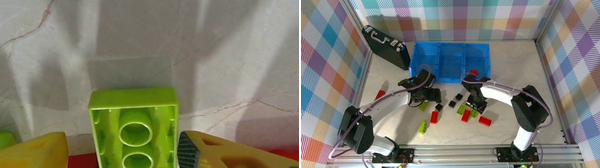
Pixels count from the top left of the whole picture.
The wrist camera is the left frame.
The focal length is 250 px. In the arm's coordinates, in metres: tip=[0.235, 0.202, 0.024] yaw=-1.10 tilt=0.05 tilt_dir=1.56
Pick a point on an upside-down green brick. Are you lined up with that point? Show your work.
Upside-down green brick: pixel (135, 110)
Spot straight below the gripper: (123, 140)
Error right in the image ≈ 0.005 m
Error up in the image ≈ 0.013 m
Image right, in the arm's axes = (cos(yaw), sin(yaw)) = (cos(-1.10), sin(-1.10)) = (0.454, -0.891)
Image up, in the arm's axes = (-sin(yaw), cos(yaw)) = (0.891, 0.454)
Move = error right × image right + error up × image up = 0.005 × (0.454, -0.891) + 0.013 × (0.891, 0.454) = (0.014, 0.001) m
New position = tip + move = (0.235, 0.202) + (0.014, 0.001) = (0.249, 0.203) m
Distance to move = √(0.014² + 0.001²) = 0.014 m
Lined up (within 0.02 m)? 0.014 < 0.02, so yes
